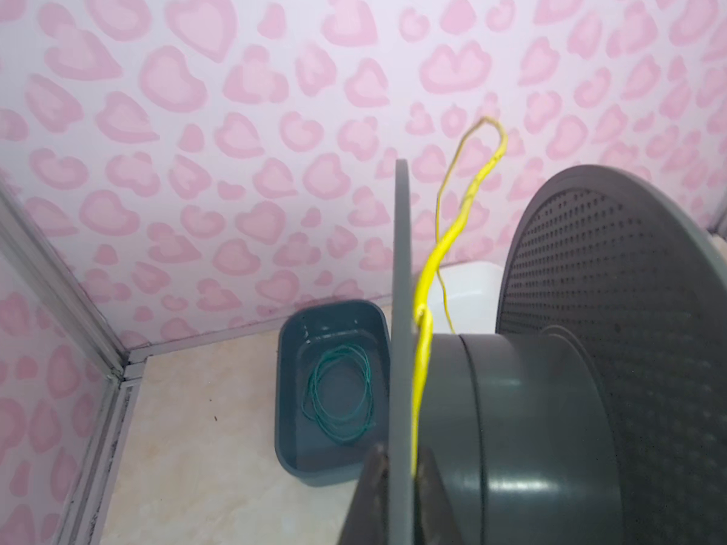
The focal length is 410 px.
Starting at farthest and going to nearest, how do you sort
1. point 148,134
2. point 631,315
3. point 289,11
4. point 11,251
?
point 11,251
point 148,134
point 289,11
point 631,315

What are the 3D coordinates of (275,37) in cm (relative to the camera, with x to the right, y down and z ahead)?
(-10.3, -26.2, 47.5)

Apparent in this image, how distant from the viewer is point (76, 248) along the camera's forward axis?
615 millimetres

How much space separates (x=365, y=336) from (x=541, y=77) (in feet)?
1.52

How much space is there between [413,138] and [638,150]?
0.41m

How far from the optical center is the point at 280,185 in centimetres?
60.0

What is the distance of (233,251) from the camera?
26.06 inches

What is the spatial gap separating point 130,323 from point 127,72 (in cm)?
40.0

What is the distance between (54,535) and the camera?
602 millimetres

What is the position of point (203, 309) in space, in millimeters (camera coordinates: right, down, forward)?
(-269, 55, 729)

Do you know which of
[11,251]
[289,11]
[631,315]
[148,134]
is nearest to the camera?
[631,315]

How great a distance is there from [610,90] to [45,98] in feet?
2.46

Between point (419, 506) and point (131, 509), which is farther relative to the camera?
point (131, 509)

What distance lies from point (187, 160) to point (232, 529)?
0.44m

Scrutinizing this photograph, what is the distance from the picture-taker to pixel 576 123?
60.4cm

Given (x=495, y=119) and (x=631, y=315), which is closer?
(x=631, y=315)

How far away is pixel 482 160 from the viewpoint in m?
0.62

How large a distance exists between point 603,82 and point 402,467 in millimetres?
678

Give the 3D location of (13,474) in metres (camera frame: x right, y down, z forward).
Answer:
(-0.420, 0.224, 0.551)

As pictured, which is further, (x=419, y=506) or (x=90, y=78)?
(x=90, y=78)

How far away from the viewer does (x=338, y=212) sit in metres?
0.65

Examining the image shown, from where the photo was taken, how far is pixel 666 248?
8.8cm

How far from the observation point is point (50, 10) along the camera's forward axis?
429 millimetres
